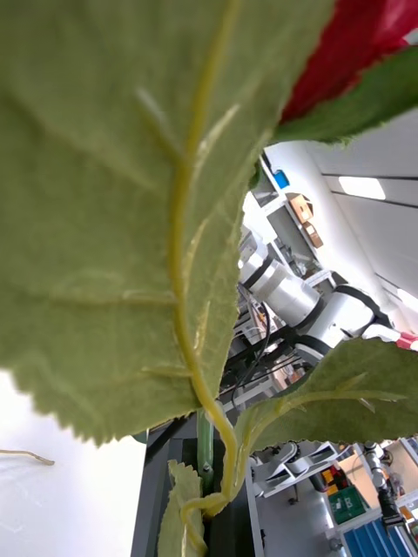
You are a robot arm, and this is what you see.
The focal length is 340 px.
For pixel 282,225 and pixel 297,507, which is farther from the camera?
pixel 282,225

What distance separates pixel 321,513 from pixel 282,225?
4.00 m

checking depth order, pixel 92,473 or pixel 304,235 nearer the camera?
pixel 92,473

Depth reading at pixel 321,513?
4.04 m

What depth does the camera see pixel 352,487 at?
4.24 m

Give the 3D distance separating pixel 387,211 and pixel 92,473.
4.60 m

